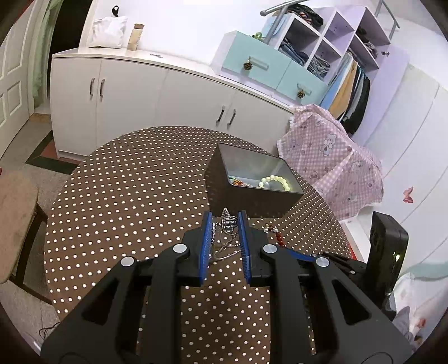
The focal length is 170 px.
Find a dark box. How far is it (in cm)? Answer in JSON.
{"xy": [249, 166], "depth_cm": 31.5}
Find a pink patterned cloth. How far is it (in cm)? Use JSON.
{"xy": [344, 171], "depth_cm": 71.0}
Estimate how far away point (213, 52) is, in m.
1.029
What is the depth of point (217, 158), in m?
0.251
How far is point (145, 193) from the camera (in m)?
0.222
